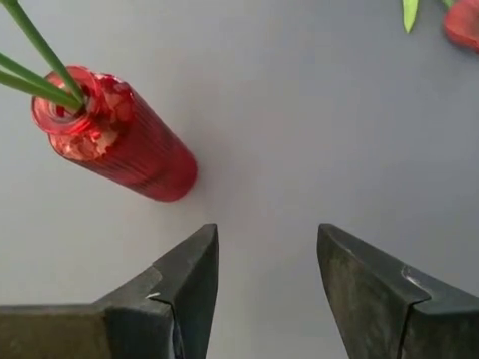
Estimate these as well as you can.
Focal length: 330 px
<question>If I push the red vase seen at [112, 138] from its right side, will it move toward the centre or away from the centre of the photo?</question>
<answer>Away from the centre.</answer>
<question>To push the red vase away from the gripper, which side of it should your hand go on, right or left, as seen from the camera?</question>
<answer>Right.</answer>
